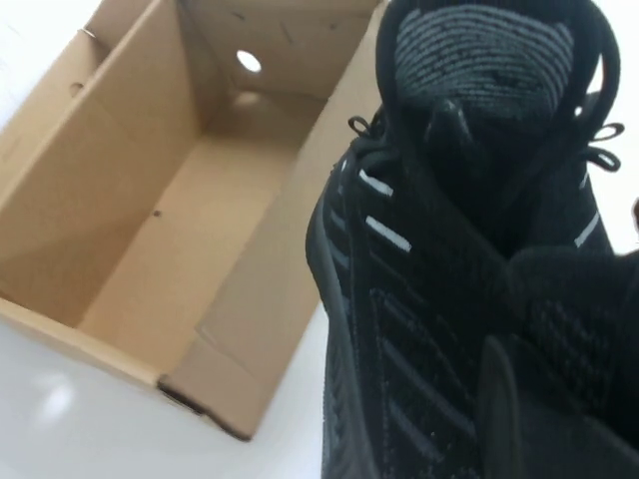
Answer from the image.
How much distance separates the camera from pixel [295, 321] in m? 0.449 m
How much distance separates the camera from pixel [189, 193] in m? 0.584 m
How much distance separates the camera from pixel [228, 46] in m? 0.582 m
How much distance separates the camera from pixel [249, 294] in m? 0.381 m
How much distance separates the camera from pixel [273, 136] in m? 0.587 m
